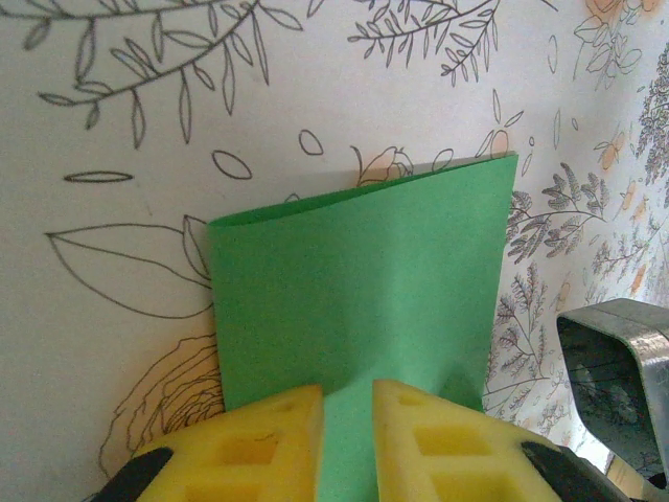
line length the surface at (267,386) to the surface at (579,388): 108 millimeters.
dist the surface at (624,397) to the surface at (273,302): 102 millimeters.
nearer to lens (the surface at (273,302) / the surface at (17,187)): The surface at (17,187).
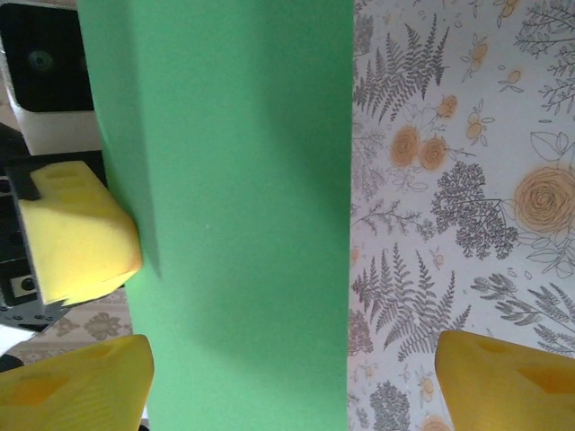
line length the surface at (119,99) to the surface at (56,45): 77 millimeters.
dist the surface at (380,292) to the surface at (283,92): 310 millimeters.
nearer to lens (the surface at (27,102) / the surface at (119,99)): The surface at (119,99).
